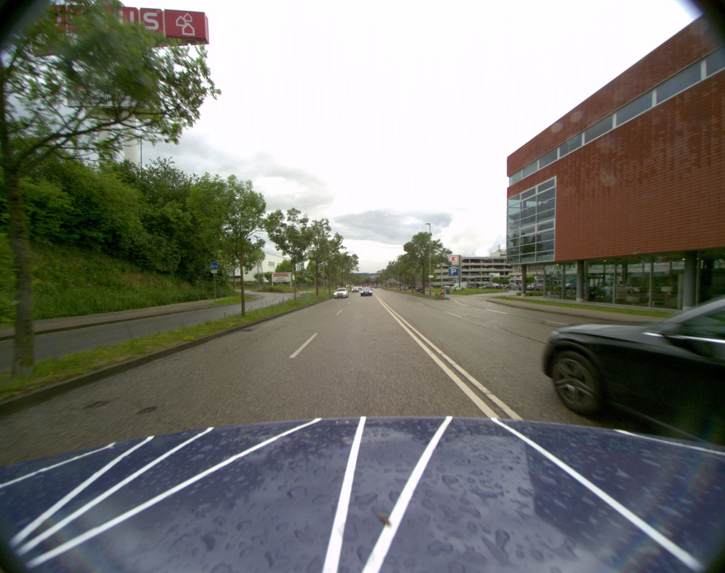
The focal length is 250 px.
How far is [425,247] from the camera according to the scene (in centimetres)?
4153

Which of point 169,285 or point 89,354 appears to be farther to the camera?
point 169,285

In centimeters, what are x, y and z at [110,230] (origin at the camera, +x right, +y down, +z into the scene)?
(-1574, -367, 1579)

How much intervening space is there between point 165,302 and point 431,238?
36.0 meters

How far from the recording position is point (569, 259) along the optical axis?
23.9 m

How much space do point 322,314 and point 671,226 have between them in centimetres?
2315

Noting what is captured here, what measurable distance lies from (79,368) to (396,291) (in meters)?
69.7

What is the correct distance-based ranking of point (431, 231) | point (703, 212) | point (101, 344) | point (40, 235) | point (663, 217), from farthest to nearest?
point (431, 231) > point (663, 217) > point (703, 212) > point (40, 235) > point (101, 344)

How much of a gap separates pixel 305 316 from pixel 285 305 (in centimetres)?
449

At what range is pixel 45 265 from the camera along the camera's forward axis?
12.2m

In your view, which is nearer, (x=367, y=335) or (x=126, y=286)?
(x=367, y=335)

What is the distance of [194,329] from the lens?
9439mm

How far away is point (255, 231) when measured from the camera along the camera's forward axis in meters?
13.0

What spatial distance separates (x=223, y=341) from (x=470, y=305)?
66.3ft

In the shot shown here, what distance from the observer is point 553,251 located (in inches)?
1001

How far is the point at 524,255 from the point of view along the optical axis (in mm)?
29640

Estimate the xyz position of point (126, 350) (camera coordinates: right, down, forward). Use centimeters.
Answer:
(-597, 154, 639)

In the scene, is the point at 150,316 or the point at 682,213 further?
the point at 682,213

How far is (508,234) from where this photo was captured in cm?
3240

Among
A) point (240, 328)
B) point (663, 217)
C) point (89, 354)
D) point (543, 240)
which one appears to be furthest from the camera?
point (543, 240)

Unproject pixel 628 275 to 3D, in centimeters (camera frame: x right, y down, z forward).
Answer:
(5764, -293, 5543)

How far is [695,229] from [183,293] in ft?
114

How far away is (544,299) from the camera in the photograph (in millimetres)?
28538
